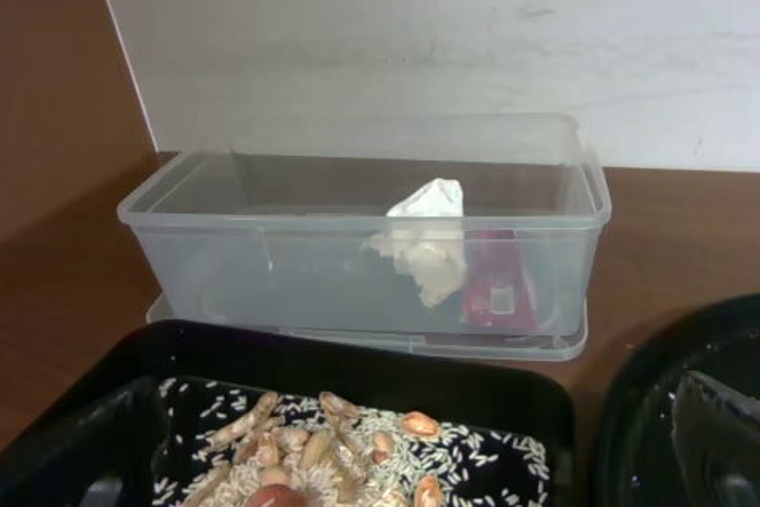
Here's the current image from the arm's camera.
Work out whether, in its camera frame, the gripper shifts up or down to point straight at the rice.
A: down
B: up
A
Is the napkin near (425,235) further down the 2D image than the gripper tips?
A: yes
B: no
B
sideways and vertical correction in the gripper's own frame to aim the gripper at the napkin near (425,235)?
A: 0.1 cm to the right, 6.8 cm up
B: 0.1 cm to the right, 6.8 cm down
B
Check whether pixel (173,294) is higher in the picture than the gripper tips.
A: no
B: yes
B
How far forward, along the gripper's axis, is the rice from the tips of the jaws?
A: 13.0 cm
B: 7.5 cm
A
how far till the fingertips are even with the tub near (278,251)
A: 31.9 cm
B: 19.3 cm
B
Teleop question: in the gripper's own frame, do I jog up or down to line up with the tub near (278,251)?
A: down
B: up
A
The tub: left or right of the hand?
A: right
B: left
B
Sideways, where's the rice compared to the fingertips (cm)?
1.1 cm to the left
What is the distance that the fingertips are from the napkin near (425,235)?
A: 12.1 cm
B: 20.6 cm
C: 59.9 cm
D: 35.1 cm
B
